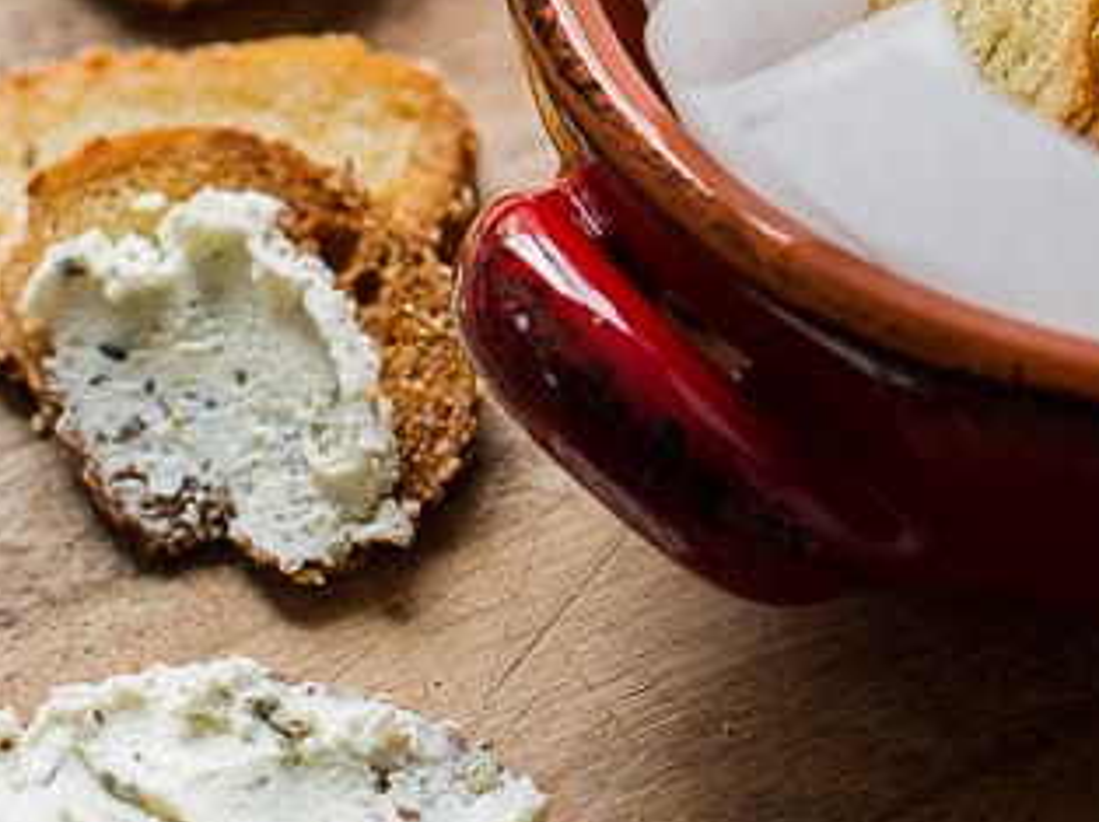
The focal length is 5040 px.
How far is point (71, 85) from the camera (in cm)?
55.1
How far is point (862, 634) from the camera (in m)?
0.491
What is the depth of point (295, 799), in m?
0.466
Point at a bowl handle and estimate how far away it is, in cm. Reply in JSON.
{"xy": [649, 407], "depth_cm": 45.8}
